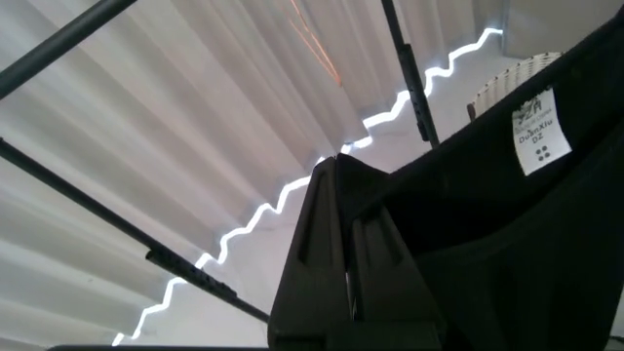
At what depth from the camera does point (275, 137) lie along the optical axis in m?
1.353

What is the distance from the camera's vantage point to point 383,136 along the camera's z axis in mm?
1594

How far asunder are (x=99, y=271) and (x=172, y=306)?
0.380 metres

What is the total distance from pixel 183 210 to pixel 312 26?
35.35 inches

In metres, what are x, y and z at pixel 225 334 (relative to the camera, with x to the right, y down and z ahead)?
(-0.345, 0.663, 1.314)

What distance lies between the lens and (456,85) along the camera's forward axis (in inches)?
62.48

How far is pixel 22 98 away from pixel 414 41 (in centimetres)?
145.8

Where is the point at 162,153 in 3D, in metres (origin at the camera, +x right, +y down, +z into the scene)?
(-0.536, -0.081, 1.161)

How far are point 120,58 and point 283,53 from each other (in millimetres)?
537

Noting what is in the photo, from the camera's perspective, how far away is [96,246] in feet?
3.982

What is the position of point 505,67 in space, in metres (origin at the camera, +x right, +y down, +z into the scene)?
(0.960, -0.527, 1.536)

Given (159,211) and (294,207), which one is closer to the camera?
(159,211)

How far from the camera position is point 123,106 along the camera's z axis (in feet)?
3.359

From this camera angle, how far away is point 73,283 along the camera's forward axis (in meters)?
1.232

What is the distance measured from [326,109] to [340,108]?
7.8 cm

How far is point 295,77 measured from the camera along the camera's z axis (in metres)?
1.258

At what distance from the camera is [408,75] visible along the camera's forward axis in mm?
750

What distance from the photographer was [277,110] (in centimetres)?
130.2

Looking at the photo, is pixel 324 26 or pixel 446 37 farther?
pixel 446 37

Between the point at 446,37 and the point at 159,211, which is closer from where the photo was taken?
the point at 159,211

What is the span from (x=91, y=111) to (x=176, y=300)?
0.961 metres
